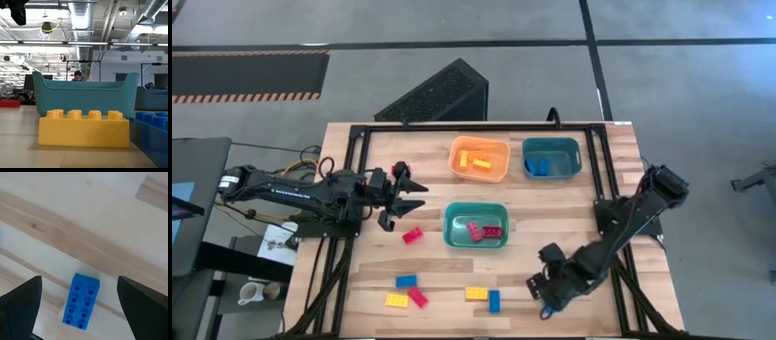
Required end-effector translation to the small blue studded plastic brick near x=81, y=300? Right by 0.7 cm, down by 5.6 cm, forward by 5.4 cm.
